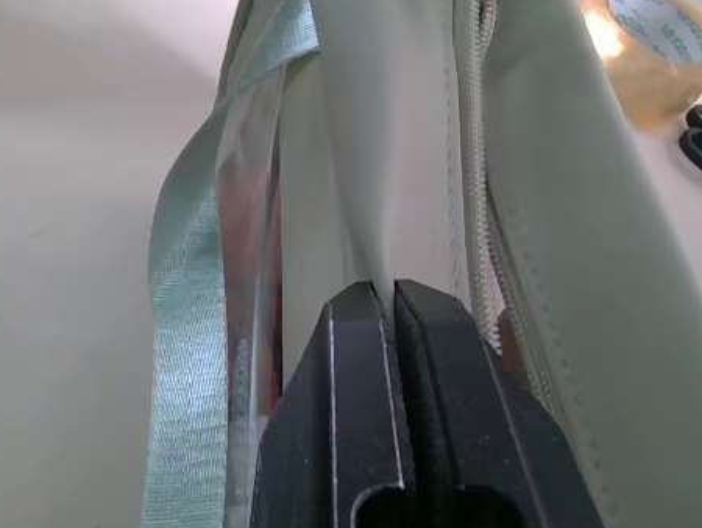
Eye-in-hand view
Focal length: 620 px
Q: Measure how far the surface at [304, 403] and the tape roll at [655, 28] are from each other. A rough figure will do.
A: 455 mm
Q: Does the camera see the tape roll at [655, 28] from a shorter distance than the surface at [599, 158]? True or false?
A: false
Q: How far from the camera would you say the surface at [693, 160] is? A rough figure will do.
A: 419 mm
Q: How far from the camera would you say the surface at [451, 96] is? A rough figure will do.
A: 114 mm
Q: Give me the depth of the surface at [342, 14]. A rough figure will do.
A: 111 mm
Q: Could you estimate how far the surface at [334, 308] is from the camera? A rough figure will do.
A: 81 mm
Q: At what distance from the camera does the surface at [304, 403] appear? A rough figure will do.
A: 67 mm
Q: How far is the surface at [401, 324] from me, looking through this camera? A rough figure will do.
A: 80 mm
